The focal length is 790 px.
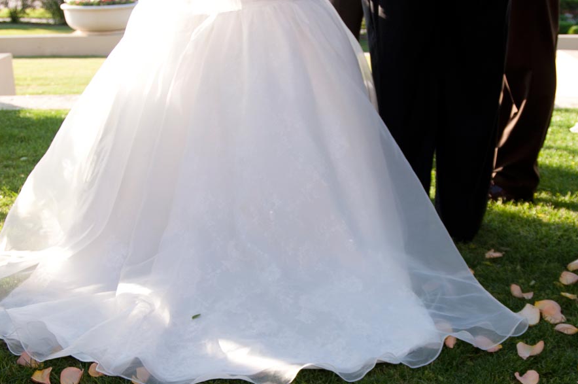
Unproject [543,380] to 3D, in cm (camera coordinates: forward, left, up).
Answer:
(225, -75, -55)

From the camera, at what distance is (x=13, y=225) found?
10.3ft

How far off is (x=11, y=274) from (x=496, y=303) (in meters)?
1.73

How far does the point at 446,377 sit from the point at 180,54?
1.49 meters

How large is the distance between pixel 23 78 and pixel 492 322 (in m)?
9.60

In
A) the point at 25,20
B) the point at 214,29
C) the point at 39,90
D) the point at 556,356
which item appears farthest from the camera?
the point at 25,20

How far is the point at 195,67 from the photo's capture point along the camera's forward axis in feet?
9.35

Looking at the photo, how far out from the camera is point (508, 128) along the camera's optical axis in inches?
156

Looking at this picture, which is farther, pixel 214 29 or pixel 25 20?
pixel 25 20

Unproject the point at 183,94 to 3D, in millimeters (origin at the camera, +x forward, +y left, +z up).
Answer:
(2850, 361, 331)

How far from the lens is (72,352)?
93.8 inches

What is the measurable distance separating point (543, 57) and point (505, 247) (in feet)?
3.53

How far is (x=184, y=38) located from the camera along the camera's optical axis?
296 cm

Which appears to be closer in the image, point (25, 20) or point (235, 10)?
point (235, 10)

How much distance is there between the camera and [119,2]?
17.6m

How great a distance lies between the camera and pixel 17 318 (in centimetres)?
256

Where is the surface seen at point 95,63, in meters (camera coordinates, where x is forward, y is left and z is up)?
(13.29, 3.07, 2.01)

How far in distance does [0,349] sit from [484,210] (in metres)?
2.03

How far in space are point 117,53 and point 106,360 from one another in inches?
50.9

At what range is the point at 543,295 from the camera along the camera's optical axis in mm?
2865

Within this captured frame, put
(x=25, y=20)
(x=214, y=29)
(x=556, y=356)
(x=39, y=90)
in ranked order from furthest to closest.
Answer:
(x=25, y=20) → (x=39, y=90) → (x=214, y=29) → (x=556, y=356)

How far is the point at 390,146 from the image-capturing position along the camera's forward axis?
288 cm
